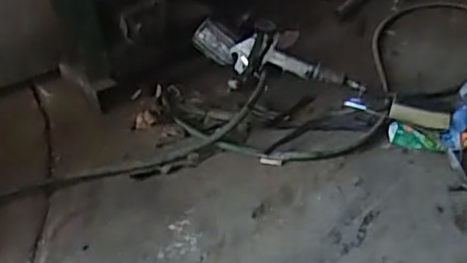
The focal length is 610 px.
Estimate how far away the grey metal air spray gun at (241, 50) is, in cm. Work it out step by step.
Opposite edges: (192, 39), (366, 88)
Actual size: about 34.8 cm
Apparent size = sqrt((366 - 192)^2 + (88 - 39)^2) = 181 px
Depth = focal length * actual size / apparent size = 610 * 34.8 / 181 = 117.3 cm
